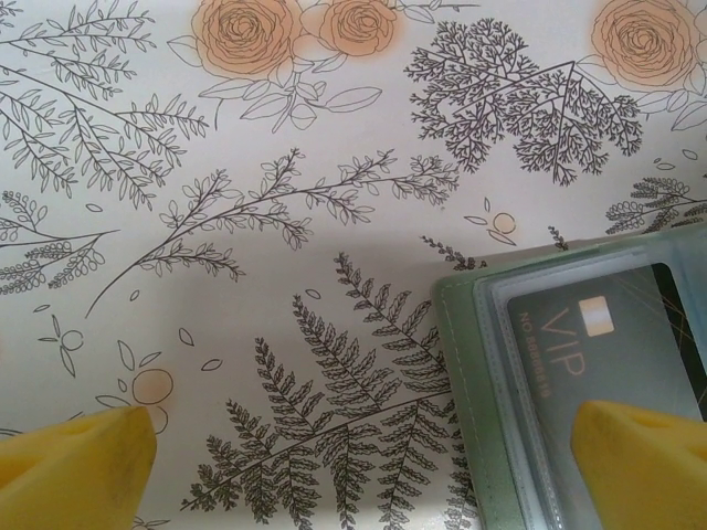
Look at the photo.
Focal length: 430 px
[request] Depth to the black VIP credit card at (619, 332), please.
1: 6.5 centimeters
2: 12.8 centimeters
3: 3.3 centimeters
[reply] 2
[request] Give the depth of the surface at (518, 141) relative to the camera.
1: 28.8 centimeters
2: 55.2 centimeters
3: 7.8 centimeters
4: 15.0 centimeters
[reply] 4
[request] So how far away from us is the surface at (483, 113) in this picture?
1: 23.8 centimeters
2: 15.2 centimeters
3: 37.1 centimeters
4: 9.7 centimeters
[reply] 2
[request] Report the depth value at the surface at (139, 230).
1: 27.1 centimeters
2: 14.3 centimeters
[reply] 2
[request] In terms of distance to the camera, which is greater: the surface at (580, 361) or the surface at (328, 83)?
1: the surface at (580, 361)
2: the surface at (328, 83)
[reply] 2
